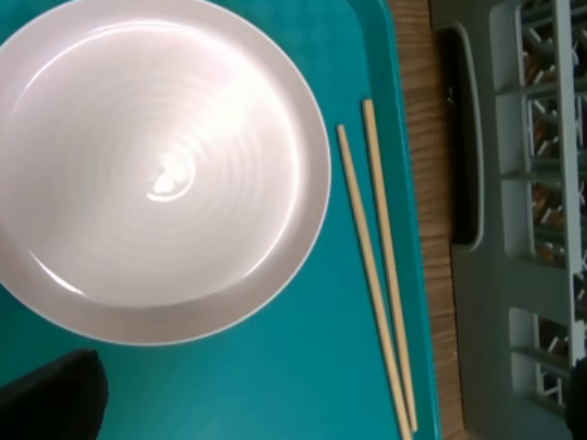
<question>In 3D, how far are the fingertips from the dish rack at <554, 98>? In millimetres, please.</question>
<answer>227 mm.</answer>
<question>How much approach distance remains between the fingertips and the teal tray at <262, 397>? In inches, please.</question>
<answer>6 in.</answer>
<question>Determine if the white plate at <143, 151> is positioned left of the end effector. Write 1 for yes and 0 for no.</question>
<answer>1</answer>
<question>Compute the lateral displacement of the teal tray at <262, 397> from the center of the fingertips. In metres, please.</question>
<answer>0.05 m to the left.</answer>
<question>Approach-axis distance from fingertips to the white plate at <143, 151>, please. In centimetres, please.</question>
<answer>18 cm.</answer>
